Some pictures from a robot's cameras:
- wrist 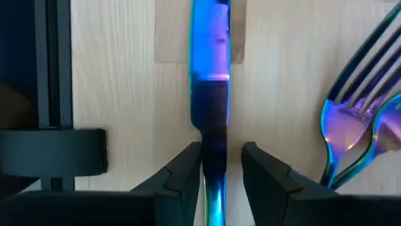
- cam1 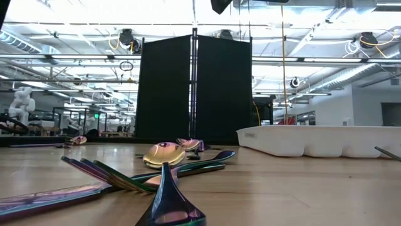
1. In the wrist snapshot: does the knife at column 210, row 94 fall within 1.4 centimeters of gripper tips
no
